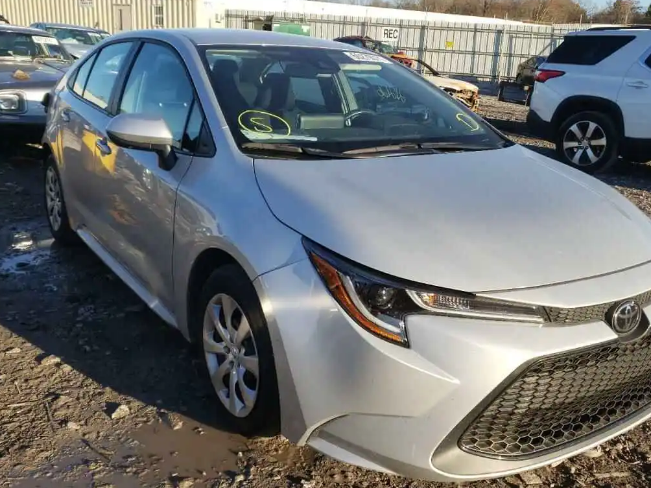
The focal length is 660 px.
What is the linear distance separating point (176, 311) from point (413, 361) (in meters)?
1.41

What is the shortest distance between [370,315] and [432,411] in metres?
0.36

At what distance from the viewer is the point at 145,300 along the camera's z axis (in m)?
3.39

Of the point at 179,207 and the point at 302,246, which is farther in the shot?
the point at 179,207

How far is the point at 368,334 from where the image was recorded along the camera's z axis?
6.87 feet

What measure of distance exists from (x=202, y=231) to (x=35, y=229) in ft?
11.0

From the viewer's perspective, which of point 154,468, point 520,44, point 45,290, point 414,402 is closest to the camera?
point 414,402

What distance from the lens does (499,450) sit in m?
2.19

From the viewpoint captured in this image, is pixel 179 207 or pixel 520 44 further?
pixel 520 44

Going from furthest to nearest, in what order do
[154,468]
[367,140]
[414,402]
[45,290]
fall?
[45,290] > [367,140] > [154,468] > [414,402]

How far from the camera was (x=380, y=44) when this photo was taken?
74.2 ft

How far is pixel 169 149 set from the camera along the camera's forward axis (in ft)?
9.96

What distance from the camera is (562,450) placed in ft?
7.43

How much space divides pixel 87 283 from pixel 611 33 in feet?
23.7

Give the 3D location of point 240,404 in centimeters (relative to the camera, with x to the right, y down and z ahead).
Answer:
(-34, 65, 268)

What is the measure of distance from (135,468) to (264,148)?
1.40 metres

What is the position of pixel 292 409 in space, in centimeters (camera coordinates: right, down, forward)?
(-12, 58, 233)

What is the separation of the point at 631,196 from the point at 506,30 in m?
21.9

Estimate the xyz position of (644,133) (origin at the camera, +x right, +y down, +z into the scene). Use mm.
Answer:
(3825, -1330, 7984)

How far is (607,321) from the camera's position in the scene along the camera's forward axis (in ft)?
7.29

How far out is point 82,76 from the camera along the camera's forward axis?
14.9ft

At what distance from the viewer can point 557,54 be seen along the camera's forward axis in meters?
9.03
